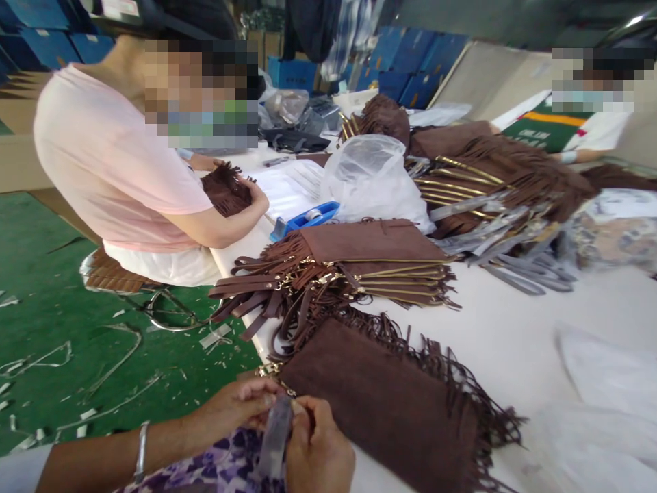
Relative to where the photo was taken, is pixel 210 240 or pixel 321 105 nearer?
pixel 210 240

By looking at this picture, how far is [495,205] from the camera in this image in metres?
0.60

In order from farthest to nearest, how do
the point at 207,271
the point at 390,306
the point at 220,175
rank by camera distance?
1. the point at 220,175
2. the point at 207,271
3. the point at 390,306

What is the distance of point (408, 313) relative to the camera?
1.671 ft

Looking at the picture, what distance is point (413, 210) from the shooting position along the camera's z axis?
639mm

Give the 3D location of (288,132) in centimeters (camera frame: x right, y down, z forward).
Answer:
(-24.1, -86.8, 122.0)

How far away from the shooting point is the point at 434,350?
0.46 metres

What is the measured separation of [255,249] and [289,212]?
205mm

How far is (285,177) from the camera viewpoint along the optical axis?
81.4cm

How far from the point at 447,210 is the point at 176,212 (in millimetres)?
684

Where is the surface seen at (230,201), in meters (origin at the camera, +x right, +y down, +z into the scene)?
(-0.287, -0.173, 0.584)

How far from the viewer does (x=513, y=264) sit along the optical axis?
0.72 m

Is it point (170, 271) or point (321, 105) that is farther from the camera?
point (321, 105)

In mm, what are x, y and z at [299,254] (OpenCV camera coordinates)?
(-64, 20, 440)

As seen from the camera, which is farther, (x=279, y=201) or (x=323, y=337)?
(x=279, y=201)

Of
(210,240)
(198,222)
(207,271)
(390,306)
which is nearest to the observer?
(198,222)

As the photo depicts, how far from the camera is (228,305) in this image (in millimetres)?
394

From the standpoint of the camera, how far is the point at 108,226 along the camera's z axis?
1.244ft

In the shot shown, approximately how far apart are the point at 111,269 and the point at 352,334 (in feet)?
2.42

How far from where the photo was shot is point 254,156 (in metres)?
0.94

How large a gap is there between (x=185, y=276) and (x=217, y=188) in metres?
0.38

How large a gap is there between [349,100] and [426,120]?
0.53 m

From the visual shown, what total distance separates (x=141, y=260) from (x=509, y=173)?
94.2cm
